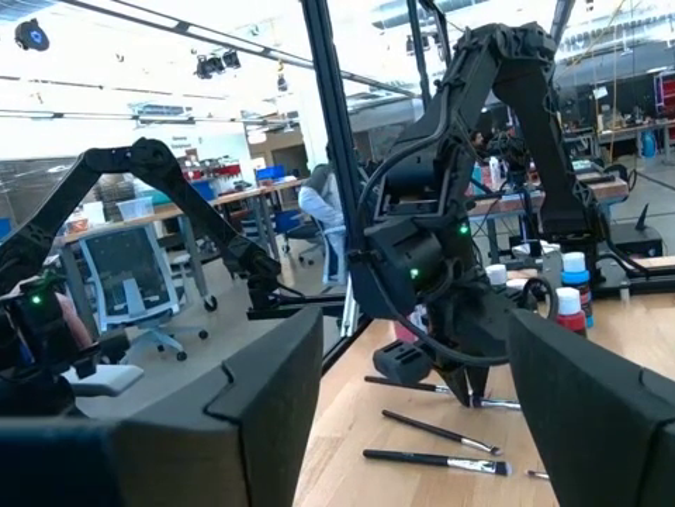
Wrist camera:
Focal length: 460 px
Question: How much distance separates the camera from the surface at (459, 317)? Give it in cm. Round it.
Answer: 42 cm.

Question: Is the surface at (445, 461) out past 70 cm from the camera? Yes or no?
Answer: No.

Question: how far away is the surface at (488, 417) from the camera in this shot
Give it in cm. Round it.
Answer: 44 cm.

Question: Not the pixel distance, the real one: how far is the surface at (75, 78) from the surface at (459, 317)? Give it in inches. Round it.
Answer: 204 in.

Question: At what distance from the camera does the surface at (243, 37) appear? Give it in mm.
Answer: 4772 mm.

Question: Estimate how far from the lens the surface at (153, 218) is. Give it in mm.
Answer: 3327 mm.

